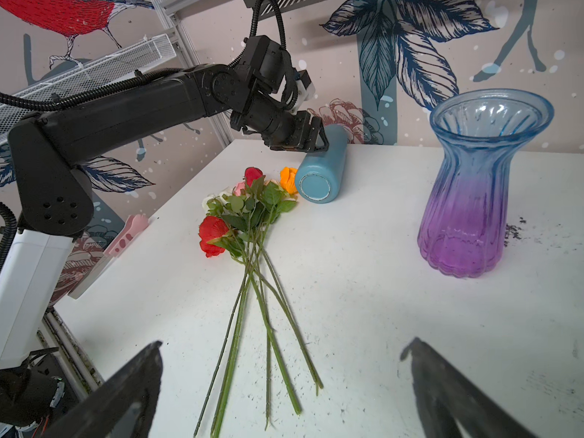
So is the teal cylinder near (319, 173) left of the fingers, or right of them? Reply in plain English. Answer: Right.
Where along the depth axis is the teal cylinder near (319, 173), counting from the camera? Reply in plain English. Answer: I'd say 50.4 cm.
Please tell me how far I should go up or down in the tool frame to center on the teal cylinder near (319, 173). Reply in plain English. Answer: Move the gripper 7.6 cm down.
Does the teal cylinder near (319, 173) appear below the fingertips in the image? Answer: No.
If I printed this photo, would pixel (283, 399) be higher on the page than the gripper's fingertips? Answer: No.
